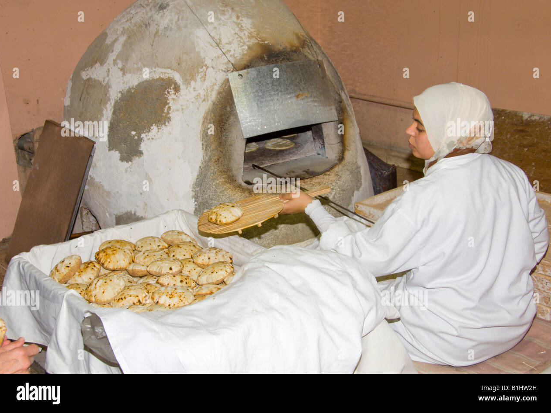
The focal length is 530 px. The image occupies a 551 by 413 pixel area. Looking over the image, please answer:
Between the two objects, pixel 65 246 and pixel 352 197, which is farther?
pixel 352 197

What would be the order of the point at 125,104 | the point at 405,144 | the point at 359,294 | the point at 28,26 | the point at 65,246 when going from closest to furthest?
the point at 359,294 → the point at 65,246 → the point at 125,104 → the point at 28,26 → the point at 405,144

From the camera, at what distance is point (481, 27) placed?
5125 millimetres

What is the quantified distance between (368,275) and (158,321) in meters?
0.84

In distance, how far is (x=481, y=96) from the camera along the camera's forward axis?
7.14 feet

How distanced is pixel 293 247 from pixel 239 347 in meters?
0.55

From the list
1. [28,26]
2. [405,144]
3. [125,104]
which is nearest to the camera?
[125,104]

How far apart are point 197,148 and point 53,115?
1934 millimetres

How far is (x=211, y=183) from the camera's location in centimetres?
352

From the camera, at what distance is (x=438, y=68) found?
5680 mm

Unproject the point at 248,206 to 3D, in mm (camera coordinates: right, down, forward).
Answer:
(-141, 0, 2803)

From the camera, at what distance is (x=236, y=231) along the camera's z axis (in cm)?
322

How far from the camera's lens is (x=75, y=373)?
211 cm

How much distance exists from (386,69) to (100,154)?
12.5ft

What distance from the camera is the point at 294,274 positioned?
79.0 inches

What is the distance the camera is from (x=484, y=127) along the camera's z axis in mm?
2196

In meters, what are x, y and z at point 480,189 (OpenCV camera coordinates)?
(0.83, -0.07, 2.16)

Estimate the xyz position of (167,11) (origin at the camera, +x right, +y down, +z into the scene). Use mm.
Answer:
(-732, -1318, 3599)

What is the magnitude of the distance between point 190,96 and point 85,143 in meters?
0.85

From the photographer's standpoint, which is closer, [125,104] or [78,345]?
[78,345]

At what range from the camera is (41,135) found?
4207 millimetres

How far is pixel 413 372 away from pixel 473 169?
34.7 inches

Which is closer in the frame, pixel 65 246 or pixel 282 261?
pixel 282 261
